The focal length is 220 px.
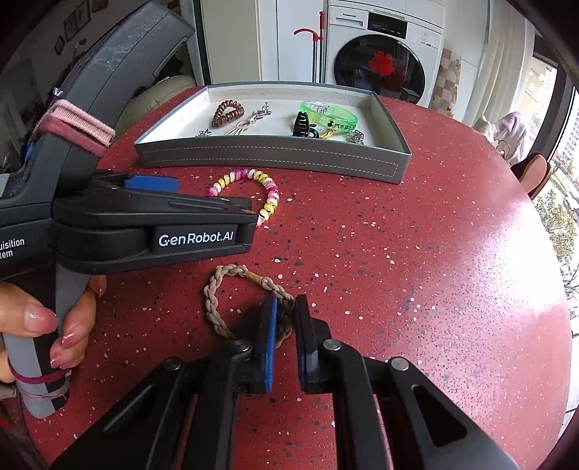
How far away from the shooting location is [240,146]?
0.614ft

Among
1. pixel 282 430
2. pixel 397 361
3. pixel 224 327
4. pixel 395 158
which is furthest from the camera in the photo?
pixel 395 158

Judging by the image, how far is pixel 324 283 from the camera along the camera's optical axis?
13.9 centimetres

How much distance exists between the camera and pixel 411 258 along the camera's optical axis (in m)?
0.147

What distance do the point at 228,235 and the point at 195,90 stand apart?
0.527 metres

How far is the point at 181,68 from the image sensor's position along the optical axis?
0.905 meters

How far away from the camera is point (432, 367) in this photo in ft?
0.336

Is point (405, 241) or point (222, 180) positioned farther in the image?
point (222, 180)

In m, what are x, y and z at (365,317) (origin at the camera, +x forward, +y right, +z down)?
(0.125, 0.050, 0.044)

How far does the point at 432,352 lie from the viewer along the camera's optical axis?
4.25 inches

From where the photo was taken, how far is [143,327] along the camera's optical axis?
12.2cm

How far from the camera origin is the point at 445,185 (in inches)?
7.80

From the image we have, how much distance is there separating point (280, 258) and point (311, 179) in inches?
3.46

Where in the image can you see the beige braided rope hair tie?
(246, 304)

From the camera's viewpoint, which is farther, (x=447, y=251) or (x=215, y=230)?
(x=447, y=251)

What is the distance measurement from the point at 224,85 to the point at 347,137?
0.806 ft

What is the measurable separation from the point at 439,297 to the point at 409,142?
0.733 feet

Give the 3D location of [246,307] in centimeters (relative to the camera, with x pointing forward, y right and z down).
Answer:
(13.1, -2.3, 3.7)
